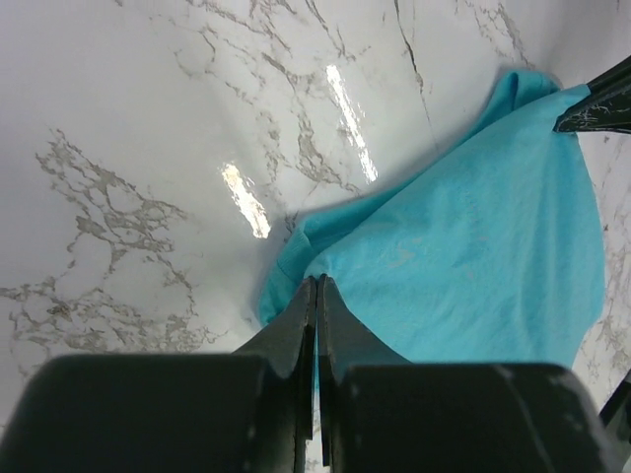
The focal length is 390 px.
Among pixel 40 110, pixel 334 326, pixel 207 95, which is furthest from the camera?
pixel 207 95

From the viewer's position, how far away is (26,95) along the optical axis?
11.4 centimetres

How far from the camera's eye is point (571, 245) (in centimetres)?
26.5

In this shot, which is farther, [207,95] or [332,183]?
[332,183]

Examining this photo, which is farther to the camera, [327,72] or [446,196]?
[446,196]

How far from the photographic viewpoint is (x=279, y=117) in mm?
158

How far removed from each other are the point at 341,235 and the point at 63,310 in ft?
0.37

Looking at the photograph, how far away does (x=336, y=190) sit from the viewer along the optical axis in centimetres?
18.0

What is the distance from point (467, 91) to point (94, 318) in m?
0.21

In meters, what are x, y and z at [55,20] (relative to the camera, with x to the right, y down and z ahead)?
(-0.079, -0.065, 0.114)

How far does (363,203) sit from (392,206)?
0.047 feet

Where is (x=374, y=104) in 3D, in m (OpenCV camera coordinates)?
(0.025, -0.063, 0.181)

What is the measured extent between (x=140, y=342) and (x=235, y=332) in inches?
1.49

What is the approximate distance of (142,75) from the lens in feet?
0.42

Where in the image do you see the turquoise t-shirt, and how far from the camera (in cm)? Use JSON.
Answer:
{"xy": [473, 266], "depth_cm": 22.4}

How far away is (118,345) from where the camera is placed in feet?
0.47

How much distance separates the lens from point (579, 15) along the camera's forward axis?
25.3 centimetres

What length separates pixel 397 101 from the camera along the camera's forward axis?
18.8 centimetres
